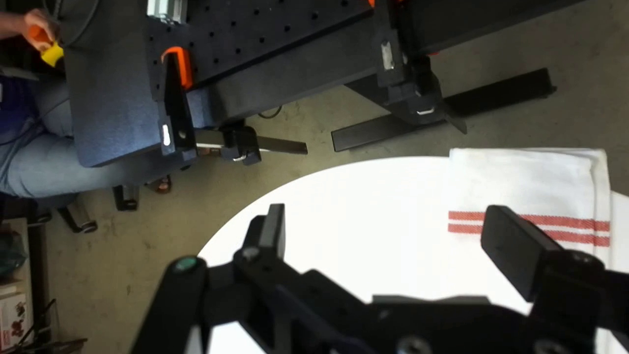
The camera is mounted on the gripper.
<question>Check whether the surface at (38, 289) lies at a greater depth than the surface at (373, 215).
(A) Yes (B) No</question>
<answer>A</answer>
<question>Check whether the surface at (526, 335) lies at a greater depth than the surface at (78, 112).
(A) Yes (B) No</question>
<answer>B</answer>
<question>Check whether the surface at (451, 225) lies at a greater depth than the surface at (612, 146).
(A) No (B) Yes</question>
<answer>A</answer>
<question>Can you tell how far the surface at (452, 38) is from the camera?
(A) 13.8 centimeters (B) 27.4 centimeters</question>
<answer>B</answer>
